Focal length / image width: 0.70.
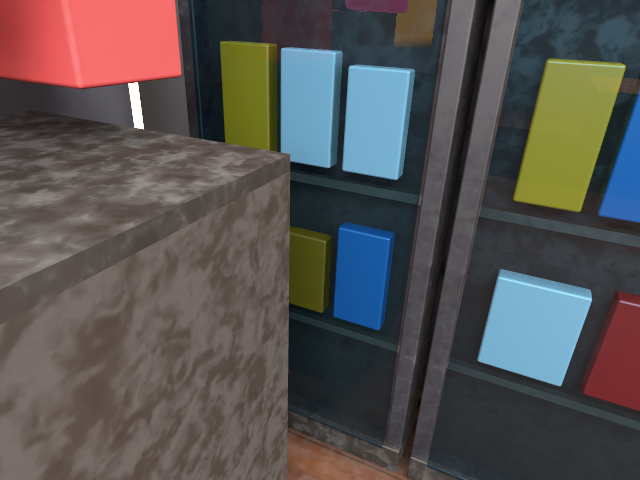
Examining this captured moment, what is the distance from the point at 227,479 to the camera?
81.4 cm

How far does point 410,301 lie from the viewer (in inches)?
42.69

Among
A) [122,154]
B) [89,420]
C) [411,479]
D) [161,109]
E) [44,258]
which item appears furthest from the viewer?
[161,109]

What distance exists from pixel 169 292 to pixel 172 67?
44.9cm

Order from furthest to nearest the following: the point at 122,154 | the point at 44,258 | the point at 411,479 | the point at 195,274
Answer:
the point at 411,479 → the point at 122,154 → the point at 195,274 → the point at 44,258

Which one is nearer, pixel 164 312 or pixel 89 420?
pixel 89 420

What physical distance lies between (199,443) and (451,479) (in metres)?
0.838

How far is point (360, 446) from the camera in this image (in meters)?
1.339

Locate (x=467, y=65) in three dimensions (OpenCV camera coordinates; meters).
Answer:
(0.282, -0.334, 0.862)

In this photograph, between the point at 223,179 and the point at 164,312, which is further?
the point at 223,179

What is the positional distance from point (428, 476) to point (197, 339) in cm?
95.3

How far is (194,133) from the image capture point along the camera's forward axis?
46.09 inches

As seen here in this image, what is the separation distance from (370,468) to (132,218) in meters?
1.146

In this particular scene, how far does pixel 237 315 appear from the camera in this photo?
71.7 centimetres

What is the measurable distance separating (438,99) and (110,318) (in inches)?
27.74

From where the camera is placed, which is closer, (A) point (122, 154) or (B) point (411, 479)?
(A) point (122, 154)

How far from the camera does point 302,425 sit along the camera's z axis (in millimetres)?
1416

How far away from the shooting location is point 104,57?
0.671 meters

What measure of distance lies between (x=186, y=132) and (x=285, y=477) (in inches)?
47.24

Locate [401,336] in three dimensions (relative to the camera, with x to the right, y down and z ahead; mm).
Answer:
(206, 244, 1139)

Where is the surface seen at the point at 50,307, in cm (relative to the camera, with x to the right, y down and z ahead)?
(-24.3, 6.1, 40.7)

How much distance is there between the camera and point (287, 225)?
2.652 feet

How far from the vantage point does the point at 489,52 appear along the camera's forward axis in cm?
81.3
